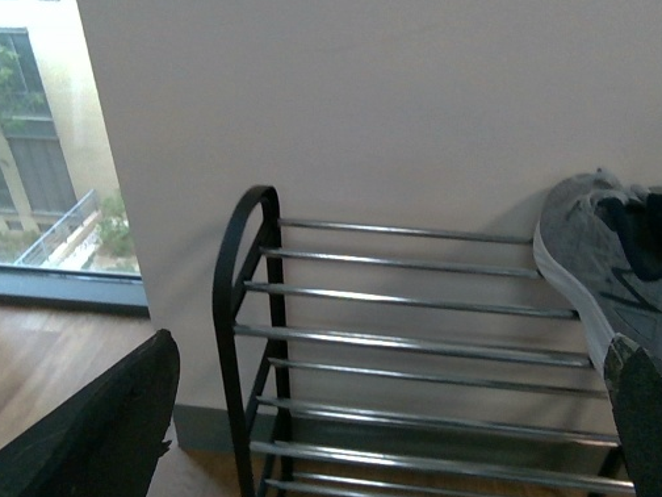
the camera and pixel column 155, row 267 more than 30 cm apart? yes
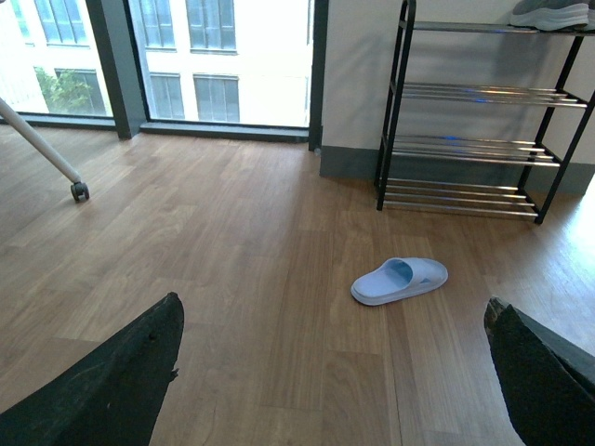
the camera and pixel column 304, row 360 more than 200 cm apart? no
